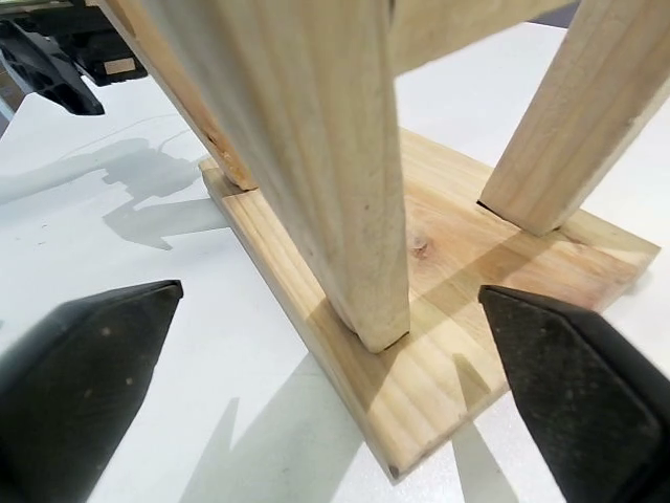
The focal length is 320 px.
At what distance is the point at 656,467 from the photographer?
5.1 cm

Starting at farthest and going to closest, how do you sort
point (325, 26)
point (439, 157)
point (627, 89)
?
point (439, 157)
point (627, 89)
point (325, 26)

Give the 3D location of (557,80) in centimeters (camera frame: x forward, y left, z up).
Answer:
(13.1, -9.2, 7.8)

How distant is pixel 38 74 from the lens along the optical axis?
0.215m

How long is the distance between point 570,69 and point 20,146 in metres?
0.612

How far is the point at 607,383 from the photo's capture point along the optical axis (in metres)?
0.060

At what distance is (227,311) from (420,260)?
0.113 metres

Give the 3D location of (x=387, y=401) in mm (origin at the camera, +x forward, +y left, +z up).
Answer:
(122, -20, -52)

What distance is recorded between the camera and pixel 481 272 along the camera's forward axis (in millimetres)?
161

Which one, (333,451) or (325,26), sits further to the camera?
(333,451)

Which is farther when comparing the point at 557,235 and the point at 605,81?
the point at 557,235

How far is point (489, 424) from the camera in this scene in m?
0.126

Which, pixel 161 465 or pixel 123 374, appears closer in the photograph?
pixel 123 374

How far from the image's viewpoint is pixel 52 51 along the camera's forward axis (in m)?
0.210

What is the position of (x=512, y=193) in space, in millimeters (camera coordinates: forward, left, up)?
(174, -97, 40)

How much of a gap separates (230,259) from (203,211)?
2.91 inches

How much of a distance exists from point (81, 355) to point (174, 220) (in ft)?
0.706

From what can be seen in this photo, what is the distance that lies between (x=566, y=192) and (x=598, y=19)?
0.223 ft

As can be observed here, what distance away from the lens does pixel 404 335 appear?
0.460 feet

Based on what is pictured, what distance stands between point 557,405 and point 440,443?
5.8 centimetres

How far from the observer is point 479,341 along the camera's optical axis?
0.136m

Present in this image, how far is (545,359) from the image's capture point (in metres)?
0.076

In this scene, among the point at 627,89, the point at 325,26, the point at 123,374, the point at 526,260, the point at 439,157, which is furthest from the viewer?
the point at 439,157
